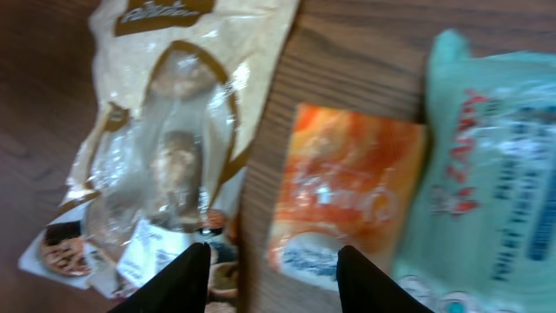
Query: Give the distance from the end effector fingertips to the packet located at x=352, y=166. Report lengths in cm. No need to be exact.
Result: Estimated at 5 cm.
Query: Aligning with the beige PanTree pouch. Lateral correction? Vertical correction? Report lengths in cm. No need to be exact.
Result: 5 cm to the left and 6 cm up, roughly.
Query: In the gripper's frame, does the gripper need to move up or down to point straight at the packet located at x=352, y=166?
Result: In the gripper's own frame, pointing straight at the packet located at x=352, y=166 requires the gripper to move up.
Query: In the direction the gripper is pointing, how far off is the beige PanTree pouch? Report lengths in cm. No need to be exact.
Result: The beige PanTree pouch is 8 cm ahead.
